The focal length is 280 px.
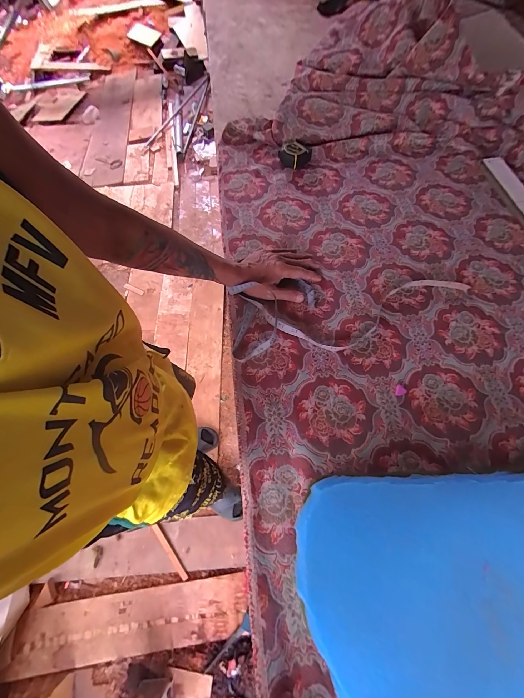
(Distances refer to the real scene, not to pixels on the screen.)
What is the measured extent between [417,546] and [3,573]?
37.9 cm

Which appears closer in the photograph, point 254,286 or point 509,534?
point 509,534

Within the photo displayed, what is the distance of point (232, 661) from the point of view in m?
0.923

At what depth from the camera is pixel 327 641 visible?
30.1cm

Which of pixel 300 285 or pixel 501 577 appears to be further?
pixel 300 285

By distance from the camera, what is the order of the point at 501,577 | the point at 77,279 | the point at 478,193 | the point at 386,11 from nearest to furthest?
the point at 77,279
the point at 501,577
the point at 478,193
the point at 386,11

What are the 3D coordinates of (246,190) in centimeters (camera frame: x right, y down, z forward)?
(-3.9, -39.1, 69.8)

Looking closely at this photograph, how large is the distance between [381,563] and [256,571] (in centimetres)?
15.5

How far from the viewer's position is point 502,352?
0.504 metres

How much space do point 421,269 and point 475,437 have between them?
1.106 feet

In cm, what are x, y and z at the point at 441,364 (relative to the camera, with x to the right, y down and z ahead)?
(31.4, 2.6, 49.5)

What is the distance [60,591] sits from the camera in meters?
1.011

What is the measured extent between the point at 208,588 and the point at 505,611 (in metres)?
1.024

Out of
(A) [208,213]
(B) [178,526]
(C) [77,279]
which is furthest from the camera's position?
(A) [208,213]

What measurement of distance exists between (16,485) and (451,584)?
0.420 metres

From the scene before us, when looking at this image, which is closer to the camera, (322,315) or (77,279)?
(77,279)

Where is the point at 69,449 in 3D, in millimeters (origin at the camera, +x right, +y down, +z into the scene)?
(-155, 81, 229)

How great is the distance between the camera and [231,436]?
4.117 feet

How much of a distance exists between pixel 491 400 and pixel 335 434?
0.883 ft

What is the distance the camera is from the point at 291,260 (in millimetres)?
554

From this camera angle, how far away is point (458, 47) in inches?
26.97

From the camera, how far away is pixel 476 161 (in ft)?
2.354

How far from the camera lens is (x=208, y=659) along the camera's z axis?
3.068ft
